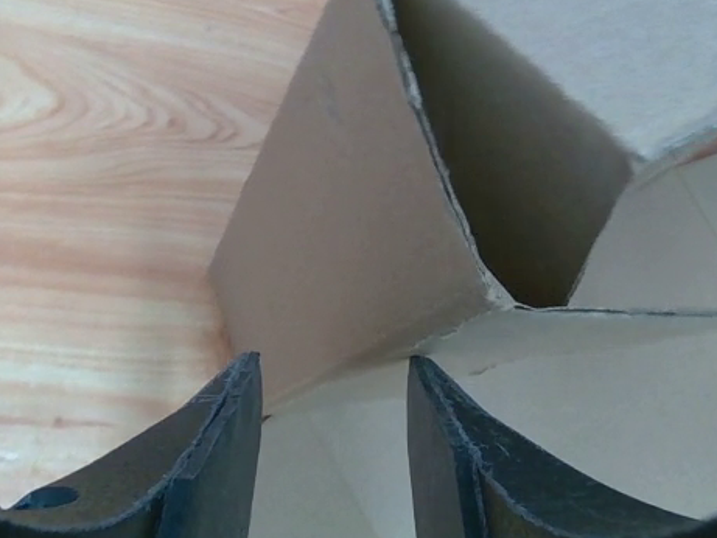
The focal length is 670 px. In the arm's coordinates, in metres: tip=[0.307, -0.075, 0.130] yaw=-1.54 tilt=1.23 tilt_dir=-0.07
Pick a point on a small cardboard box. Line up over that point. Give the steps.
Small cardboard box: pixel (507, 106)
Where the gripper would land: (241, 429)
Error right in the image ~ 0.010 m
Error up in the image ~ 0.032 m
Image right, in the arm's axes = (cos(yaw), sin(yaw)) = (cos(-1.54), sin(-1.54)) = (0.031, -1.000)
Image up, in the arm's axes = (-sin(yaw), cos(yaw)) = (1.000, 0.031)
Move = error right * image right + error up * image up = 0.010 * (0.031, -1.000) + 0.032 * (1.000, 0.031) = (0.032, -0.009) m
New position = tip + move = (0.307, -0.075) + (0.032, -0.009) = (0.339, -0.084) m
Distance to move = sqrt(0.032**2 + (-0.009)**2) = 0.033 m
Lined up before moving (within 0.02 m)? 0.033 >= 0.02, so no
